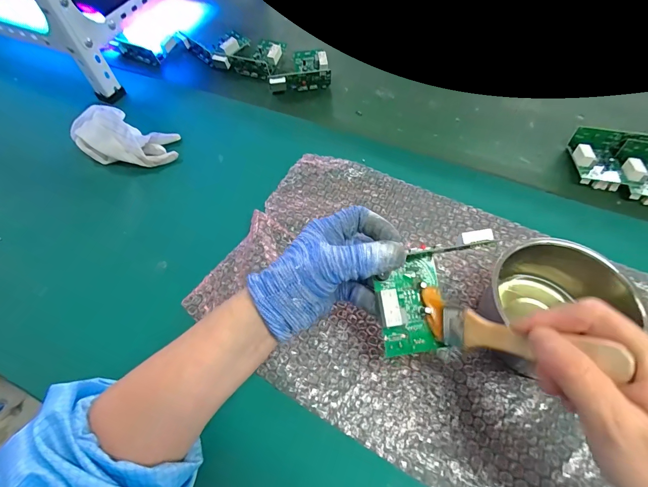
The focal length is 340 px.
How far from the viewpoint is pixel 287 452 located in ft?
0.962

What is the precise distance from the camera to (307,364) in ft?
1.072

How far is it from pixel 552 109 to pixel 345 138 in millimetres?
326

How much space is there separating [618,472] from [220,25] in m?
0.863

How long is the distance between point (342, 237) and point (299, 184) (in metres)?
0.190

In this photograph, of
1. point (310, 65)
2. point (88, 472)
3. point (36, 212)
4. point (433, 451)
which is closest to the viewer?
point (88, 472)

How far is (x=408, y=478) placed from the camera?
27.9 cm

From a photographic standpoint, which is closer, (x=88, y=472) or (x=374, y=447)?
(x=88, y=472)

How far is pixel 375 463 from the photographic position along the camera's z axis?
286 millimetres

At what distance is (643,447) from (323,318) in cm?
24.5

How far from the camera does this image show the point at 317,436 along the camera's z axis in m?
0.299

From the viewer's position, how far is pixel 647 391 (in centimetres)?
16.2

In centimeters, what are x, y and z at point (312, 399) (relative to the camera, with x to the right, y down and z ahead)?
(-1.1, 14.4, 31.1)

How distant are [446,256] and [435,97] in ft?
0.967

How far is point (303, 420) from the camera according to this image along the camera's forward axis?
0.304 m

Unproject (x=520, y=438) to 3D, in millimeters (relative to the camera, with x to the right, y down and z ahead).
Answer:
(168, 167, 289)

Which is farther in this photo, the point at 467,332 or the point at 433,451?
the point at 433,451

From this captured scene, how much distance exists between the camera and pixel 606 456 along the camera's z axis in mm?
166

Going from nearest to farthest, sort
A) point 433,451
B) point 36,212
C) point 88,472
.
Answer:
1. point 88,472
2. point 433,451
3. point 36,212

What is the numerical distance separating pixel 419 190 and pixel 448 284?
138mm

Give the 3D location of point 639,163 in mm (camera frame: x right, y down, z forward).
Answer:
(400, -102, 428)

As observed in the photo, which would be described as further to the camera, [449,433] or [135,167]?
[135,167]

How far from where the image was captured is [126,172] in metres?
0.477
